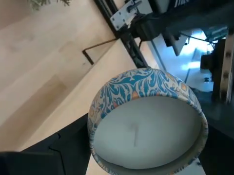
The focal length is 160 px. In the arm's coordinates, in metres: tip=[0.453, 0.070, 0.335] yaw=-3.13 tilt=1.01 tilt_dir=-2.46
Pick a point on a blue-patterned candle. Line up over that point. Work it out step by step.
Blue-patterned candle: at (147, 126)
Where the gripper would land: (0, 120)
Error right in the picture ≈ -0.018 m, after correcting for the viewing angle (in raw pixels, the point is right of the landing spot)
Error up in the picture ≈ -0.006 m
Picture right, in the arm's axes = (cos(yaw), sin(yaw)) = (cos(-3.13), sin(-3.13)) = (-1.000, -0.012)
Picture up, in the arm's axes = (-sin(yaw), cos(yaw)) = (0.012, -1.000)
Move = error right × picture right + error up × picture up = -0.018 × (-1.000, -0.012) + (-0.006) × (0.012, -1.000) = (0.018, 0.006) m
Target = tip + move = (0.453, 0.070) + (0.018, 0.006) = (0.471, 0.076) m
Distance to move = √(0.018² + 0.006²) = 0.019 m
Lined up to begin with (within 0.02 m)? 0.019 < 0.02, so yes
